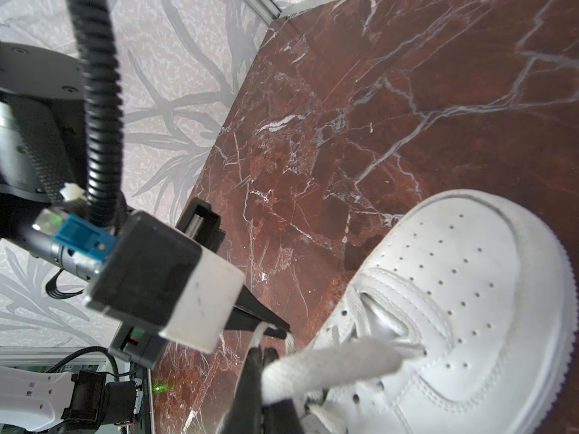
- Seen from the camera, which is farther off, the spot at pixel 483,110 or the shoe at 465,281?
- the spot at pixel 483,110
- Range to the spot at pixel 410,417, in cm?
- 12.1 centimeters
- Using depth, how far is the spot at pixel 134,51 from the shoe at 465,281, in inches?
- 25.1 inches
